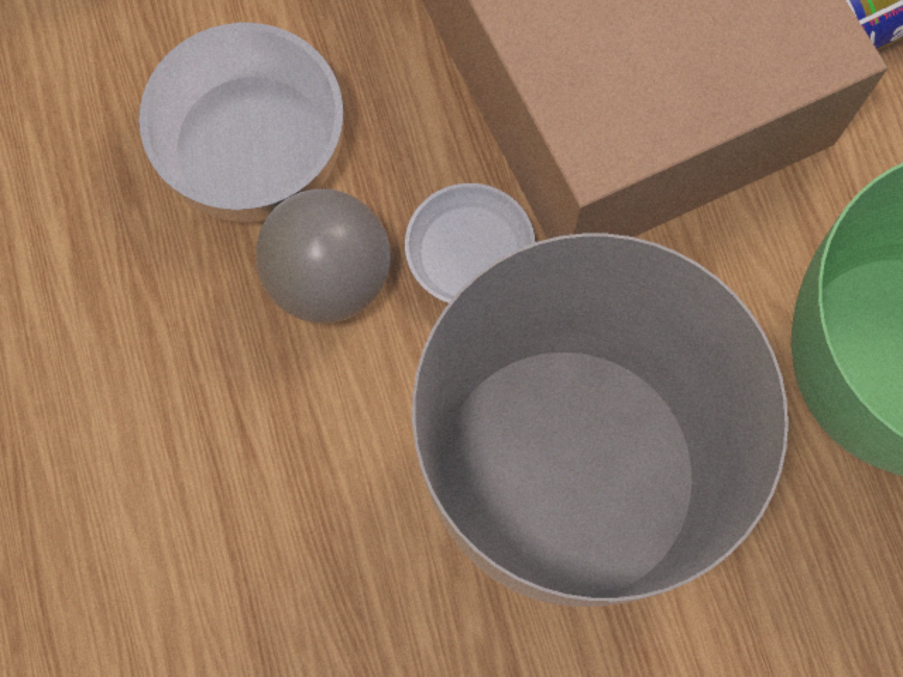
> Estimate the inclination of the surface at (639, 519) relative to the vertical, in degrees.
approx. 90°
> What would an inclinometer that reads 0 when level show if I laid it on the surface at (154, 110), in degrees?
approx. 84°
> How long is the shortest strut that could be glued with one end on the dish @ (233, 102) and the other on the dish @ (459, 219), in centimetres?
approx. 4.4cm
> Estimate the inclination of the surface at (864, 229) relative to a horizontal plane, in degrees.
approx. 79°
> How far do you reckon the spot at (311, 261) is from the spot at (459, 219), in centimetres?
approx. 9.4cm
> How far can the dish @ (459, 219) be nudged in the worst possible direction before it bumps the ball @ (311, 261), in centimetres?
approx. 1.0cm
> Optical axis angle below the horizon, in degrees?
approx. 75°
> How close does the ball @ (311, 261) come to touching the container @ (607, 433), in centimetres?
approx. 5.4cm
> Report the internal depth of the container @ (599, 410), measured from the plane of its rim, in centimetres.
approx. 13.4cm
